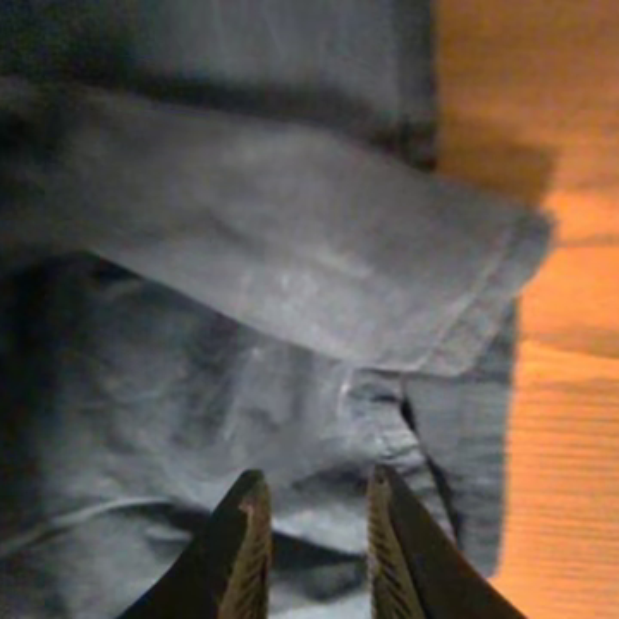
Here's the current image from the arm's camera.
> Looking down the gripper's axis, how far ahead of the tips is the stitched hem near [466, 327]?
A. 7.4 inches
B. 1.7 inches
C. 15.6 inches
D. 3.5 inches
D. 3.5 inches
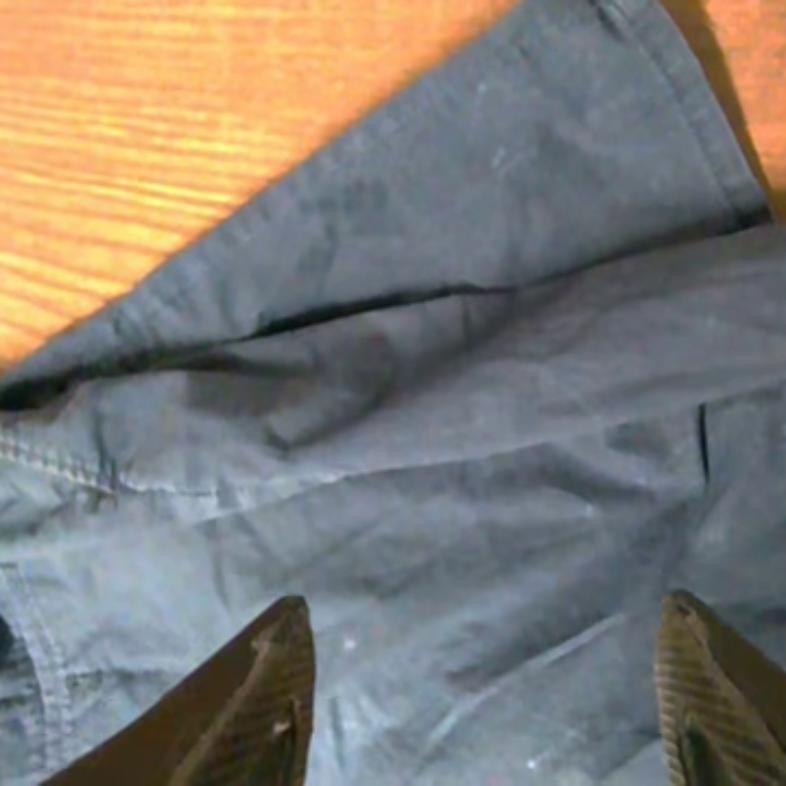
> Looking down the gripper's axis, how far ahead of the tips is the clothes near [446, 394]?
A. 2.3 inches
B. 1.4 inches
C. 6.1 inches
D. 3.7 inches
C. 6.1 inches
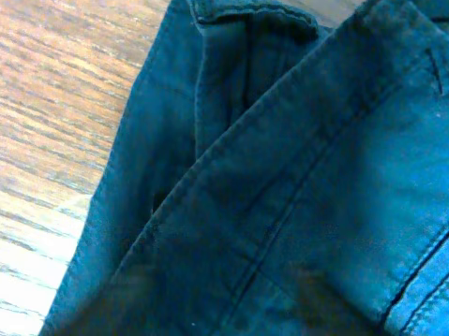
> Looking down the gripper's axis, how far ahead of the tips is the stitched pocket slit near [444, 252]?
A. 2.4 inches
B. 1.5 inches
B. 1.5 inches
